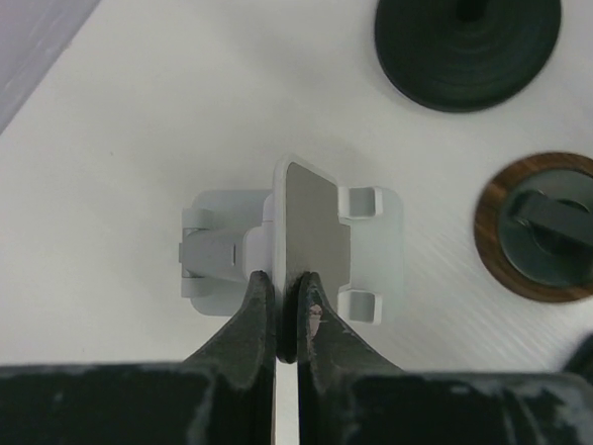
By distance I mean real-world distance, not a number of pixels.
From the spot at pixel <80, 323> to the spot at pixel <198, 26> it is 0.223 m.
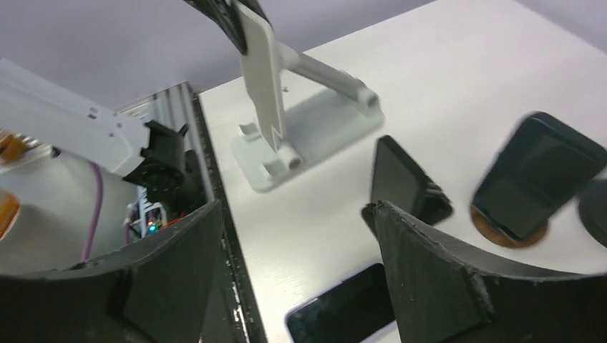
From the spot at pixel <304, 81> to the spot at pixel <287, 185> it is 0.242 m.
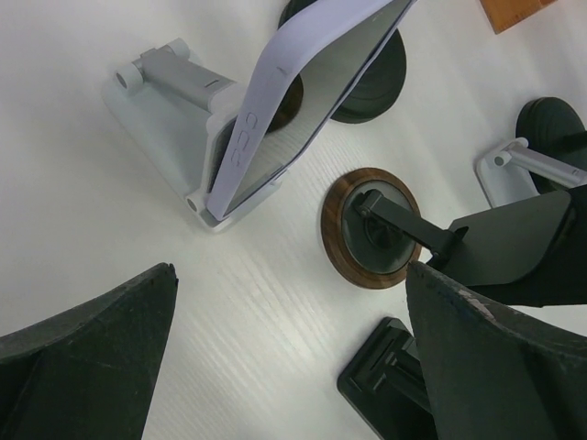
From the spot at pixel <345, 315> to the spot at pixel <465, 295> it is 0.187 m.
